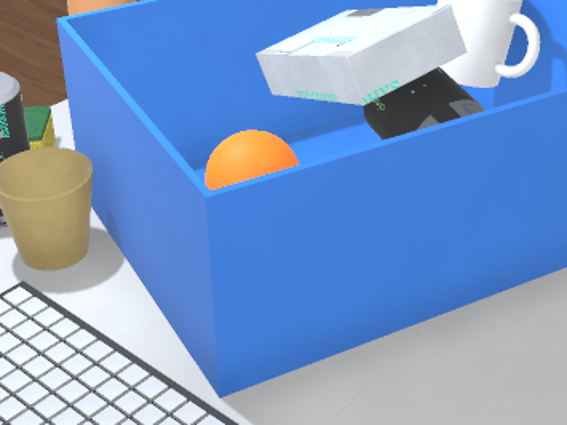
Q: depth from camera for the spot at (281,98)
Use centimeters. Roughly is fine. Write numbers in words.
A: one hundred three centimetres
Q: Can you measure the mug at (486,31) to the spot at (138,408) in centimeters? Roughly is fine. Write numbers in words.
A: forty-four centimetres
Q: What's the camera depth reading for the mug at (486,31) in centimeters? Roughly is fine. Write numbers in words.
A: ninety-three centimetres
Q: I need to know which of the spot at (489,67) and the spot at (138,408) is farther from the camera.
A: the spot at (489,67)
